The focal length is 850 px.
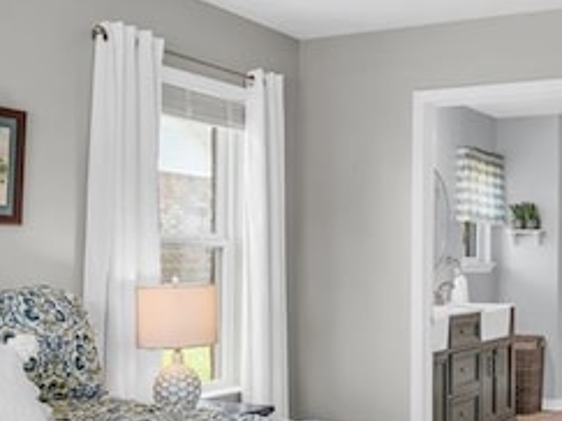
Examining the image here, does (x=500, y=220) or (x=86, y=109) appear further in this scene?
(x=500, y=220)

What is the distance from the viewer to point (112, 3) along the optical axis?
391 cm

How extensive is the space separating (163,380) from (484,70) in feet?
7.39

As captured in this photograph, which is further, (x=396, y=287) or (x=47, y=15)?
(x=396, y=287)

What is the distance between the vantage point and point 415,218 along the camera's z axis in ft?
15.1

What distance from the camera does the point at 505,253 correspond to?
7234 mm

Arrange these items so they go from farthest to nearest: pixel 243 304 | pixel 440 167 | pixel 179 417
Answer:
pixel 440 167, pixel 243 304, pixel 179 417

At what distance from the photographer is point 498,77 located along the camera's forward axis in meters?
4.37

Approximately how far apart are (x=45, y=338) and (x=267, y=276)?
161 cm

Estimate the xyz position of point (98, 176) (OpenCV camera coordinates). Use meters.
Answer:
(-0.73, -0.13, 3.73)

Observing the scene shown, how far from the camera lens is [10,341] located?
8.91ft

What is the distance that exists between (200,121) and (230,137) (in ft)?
1.01

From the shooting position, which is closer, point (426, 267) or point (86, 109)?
point (86, 109)

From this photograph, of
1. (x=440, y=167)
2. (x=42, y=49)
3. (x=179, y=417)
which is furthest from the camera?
(x=440, y=167)

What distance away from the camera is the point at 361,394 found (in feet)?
15.6

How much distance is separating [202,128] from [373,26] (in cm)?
109

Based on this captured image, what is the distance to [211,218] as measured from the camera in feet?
14.8

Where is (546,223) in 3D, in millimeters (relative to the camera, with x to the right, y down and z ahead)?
(2271, 100, 7044)

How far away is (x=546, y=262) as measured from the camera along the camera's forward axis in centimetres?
701

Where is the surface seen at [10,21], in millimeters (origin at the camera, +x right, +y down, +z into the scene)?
(-987, -699, 3510)

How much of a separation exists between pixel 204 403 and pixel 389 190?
1.53 m

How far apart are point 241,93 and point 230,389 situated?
152cm

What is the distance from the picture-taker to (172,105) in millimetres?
4213
